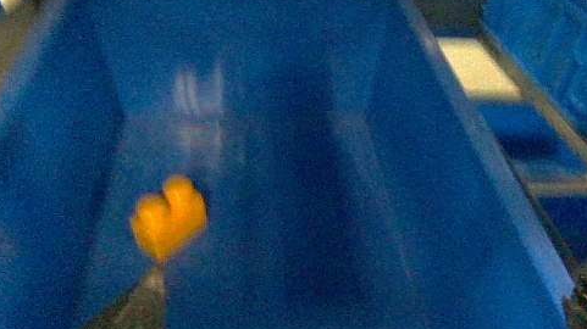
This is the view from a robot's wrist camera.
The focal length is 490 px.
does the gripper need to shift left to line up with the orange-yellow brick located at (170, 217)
Yes.
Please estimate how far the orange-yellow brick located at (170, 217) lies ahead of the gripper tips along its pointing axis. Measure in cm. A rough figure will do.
33 centimeters.
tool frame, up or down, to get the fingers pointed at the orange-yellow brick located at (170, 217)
Down.
